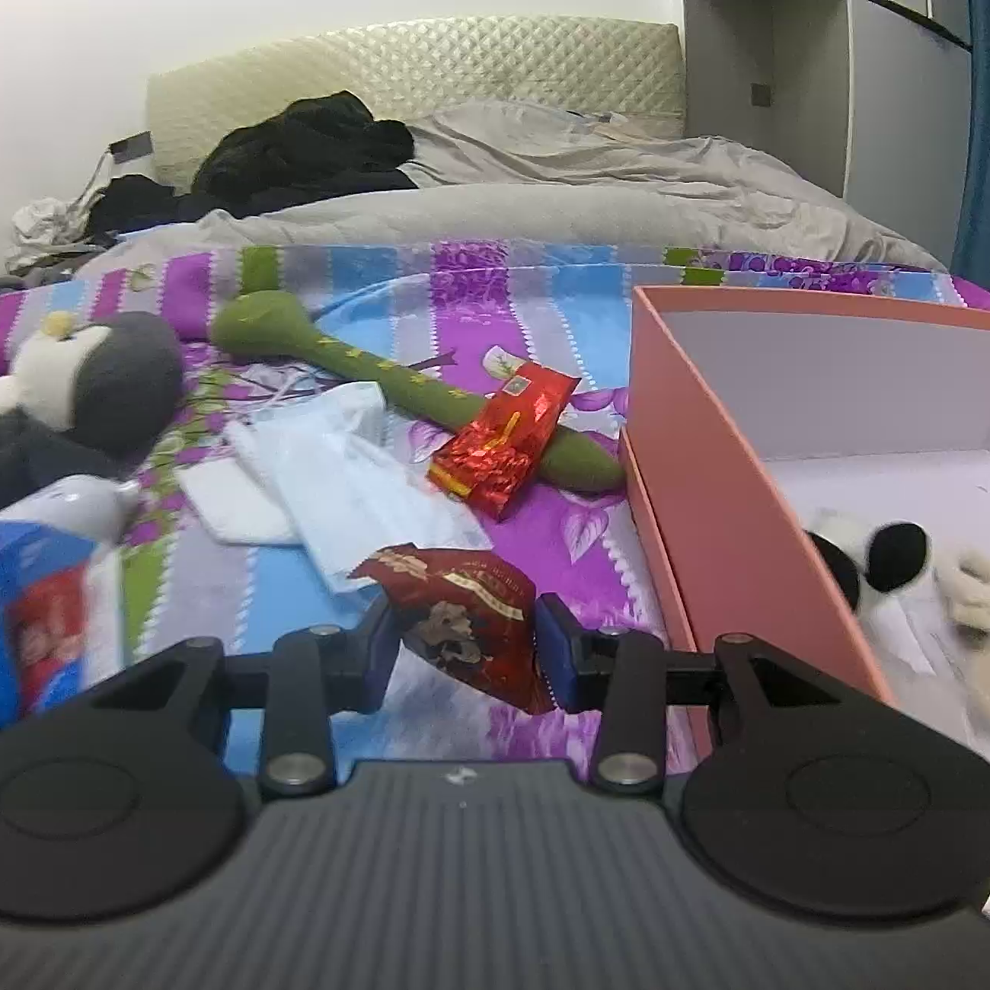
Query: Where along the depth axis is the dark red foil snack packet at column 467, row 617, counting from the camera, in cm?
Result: 13.2
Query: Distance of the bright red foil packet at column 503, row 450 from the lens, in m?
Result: 0.327
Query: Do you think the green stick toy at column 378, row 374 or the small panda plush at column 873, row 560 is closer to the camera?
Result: small panda plush
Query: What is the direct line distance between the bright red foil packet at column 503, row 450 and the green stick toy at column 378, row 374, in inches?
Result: 5.4
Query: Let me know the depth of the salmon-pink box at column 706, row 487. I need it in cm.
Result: 18.3
